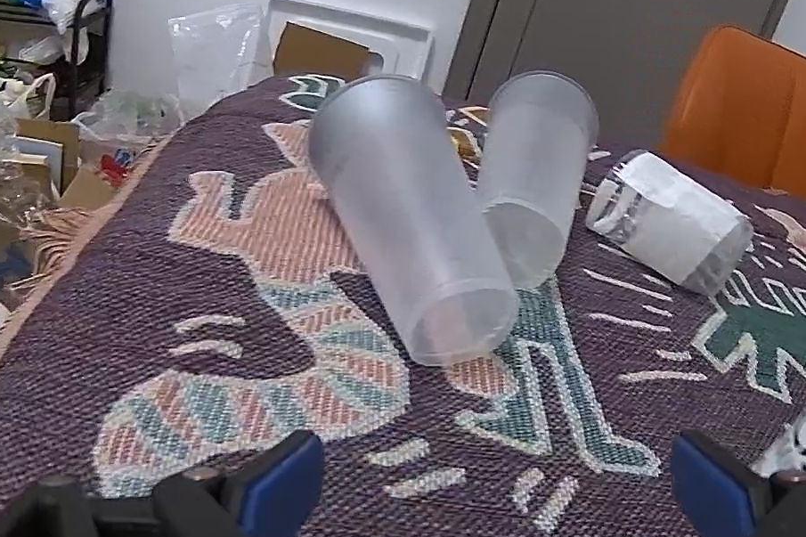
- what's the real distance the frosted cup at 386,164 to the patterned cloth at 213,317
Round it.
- Roughly 11 centimetres
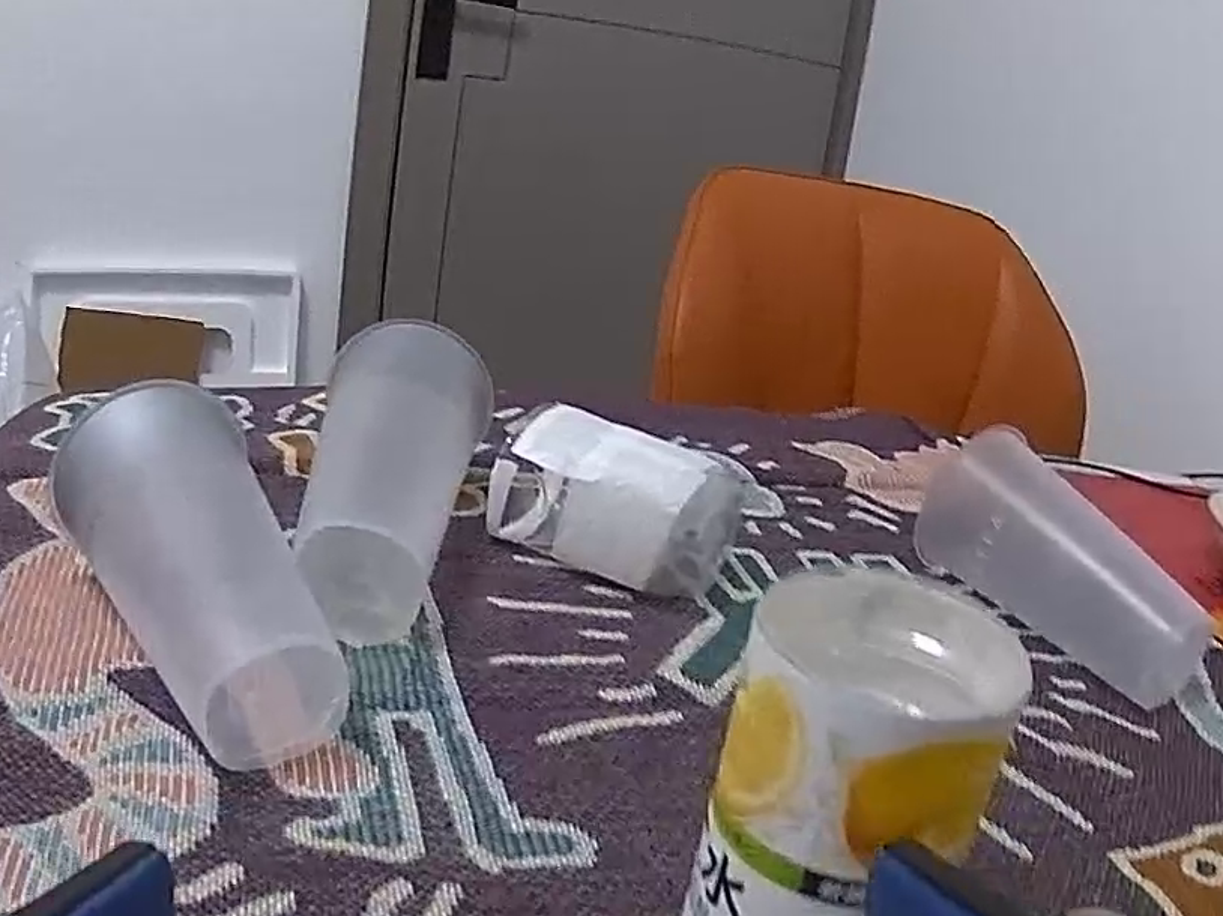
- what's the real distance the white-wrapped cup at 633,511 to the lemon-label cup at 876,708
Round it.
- Roughly 28 centimetres
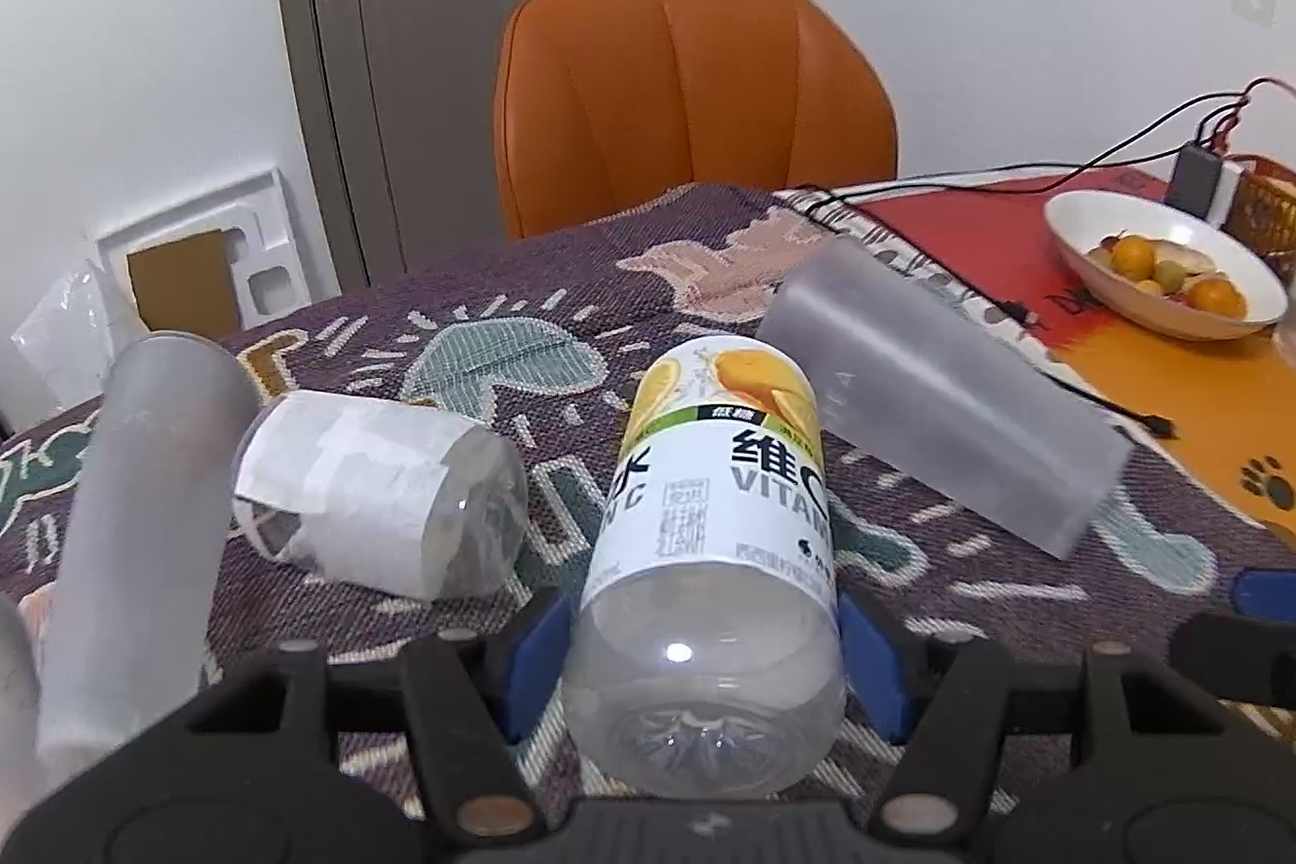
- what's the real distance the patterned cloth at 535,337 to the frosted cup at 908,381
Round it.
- Roughly 20 centimetres
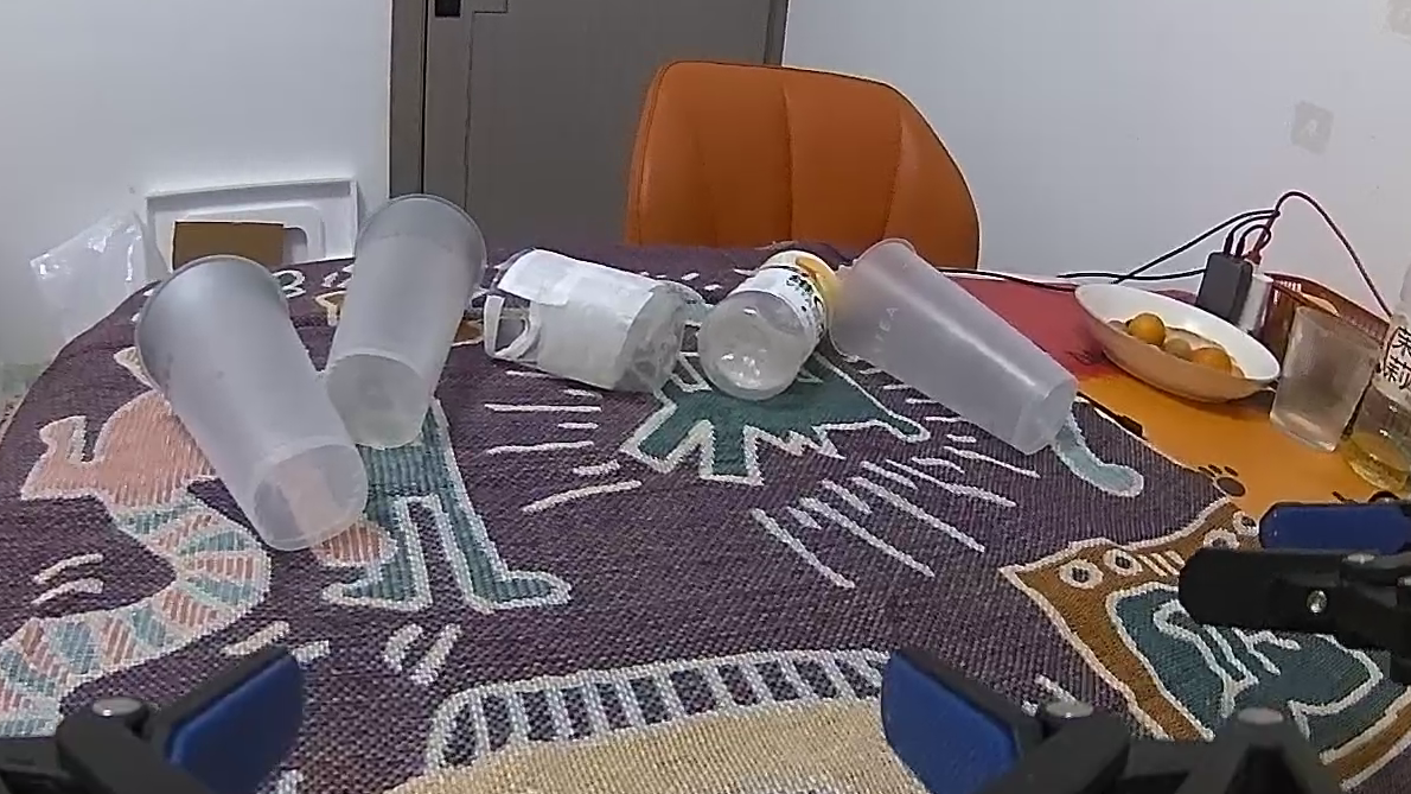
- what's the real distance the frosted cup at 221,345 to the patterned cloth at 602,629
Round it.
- Roughly 21 centimetres
